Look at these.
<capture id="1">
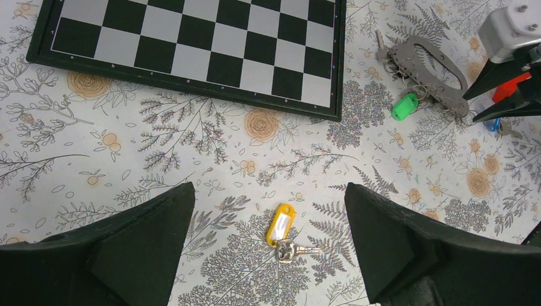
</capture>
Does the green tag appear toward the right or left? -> right
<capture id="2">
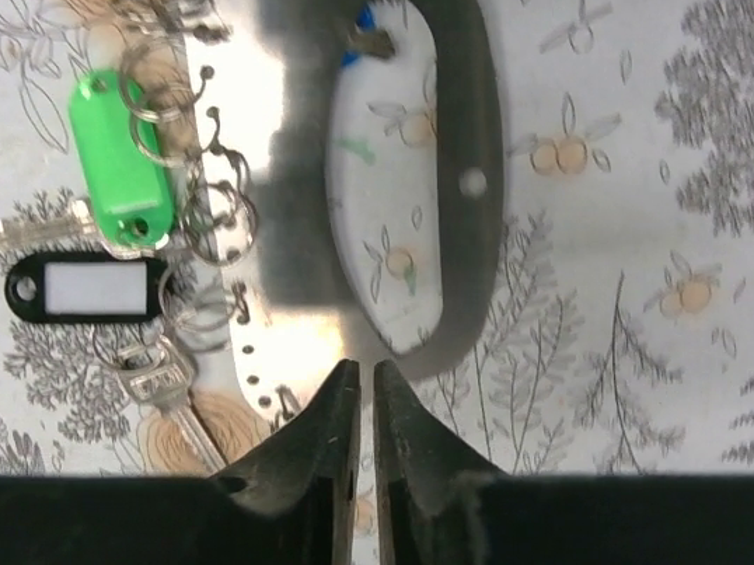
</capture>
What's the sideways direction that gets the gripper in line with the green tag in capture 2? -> left
